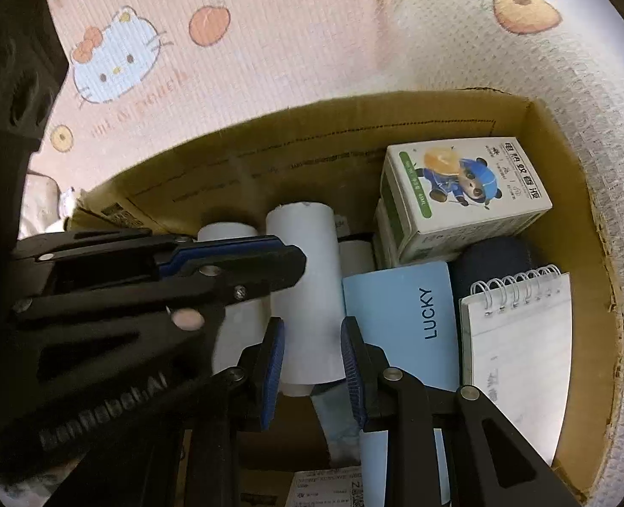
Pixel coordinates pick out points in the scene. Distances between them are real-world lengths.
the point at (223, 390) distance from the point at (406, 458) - 6 centimeters
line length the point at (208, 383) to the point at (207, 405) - 1 centimeter
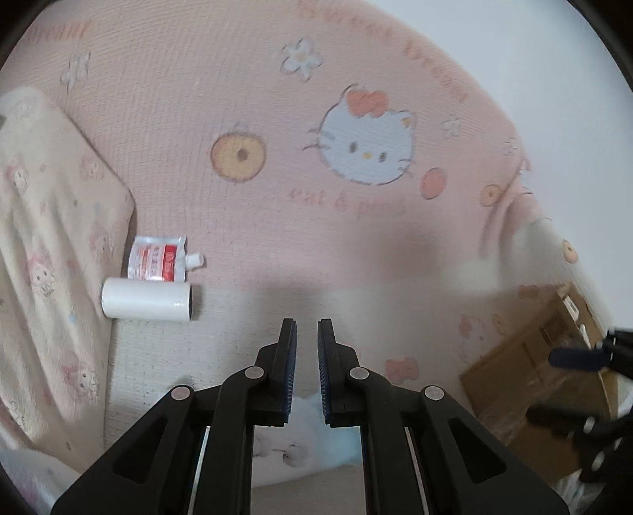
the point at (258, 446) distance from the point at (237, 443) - 13 centimeters
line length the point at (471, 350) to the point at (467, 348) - 1 centimeter
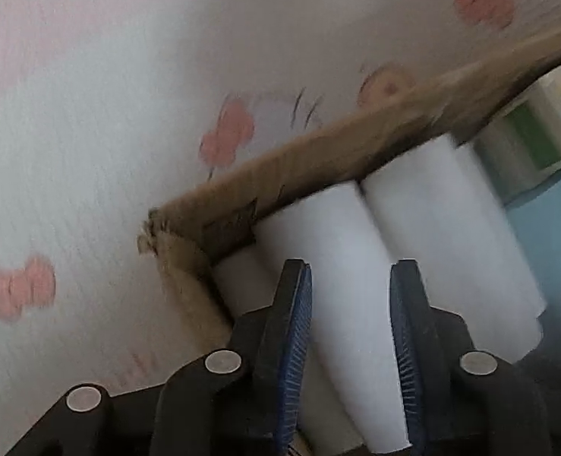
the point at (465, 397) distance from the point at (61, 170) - 31 centimeters
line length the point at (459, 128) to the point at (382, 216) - 8 centimeters
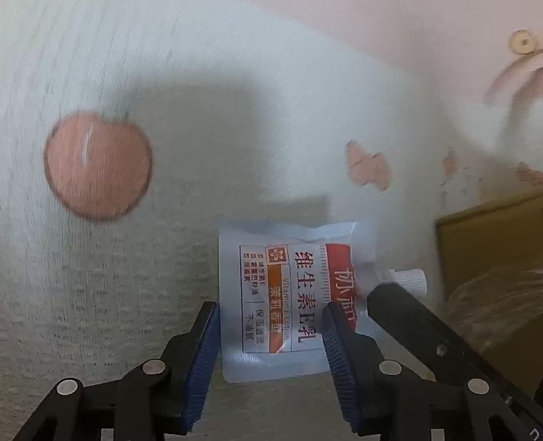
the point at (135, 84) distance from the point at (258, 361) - 15 centimeters
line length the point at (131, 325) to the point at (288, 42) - 22 centimeters
